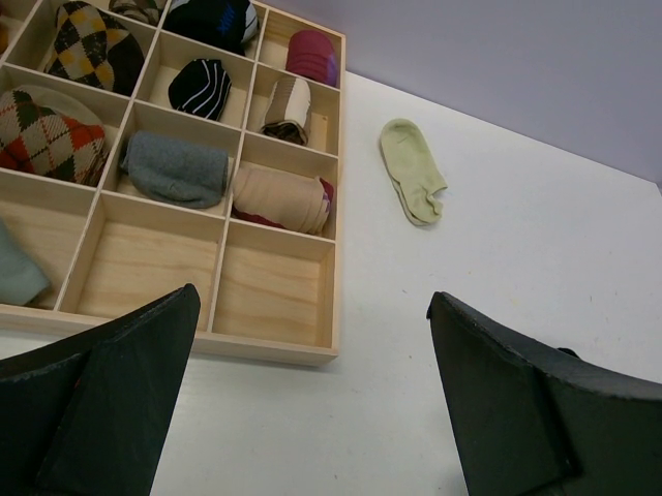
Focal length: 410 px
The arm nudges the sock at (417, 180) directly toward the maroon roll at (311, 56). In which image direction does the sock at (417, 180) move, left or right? Left.
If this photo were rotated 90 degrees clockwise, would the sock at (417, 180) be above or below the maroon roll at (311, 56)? Below.
